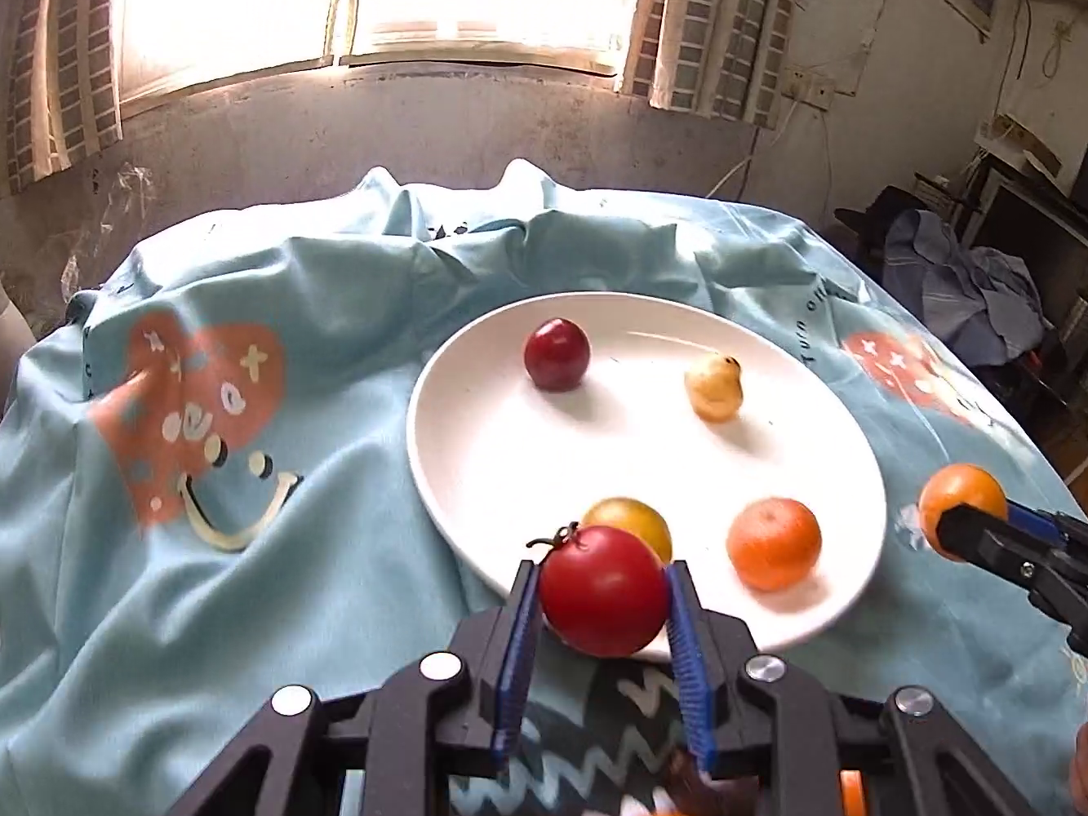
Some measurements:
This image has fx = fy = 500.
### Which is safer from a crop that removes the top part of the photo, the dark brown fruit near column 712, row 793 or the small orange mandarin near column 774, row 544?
the dark brown fruit

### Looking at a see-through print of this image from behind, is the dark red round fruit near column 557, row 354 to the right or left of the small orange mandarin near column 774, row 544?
right

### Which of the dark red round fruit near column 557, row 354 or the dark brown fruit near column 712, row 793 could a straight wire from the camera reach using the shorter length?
the dark brown fruit

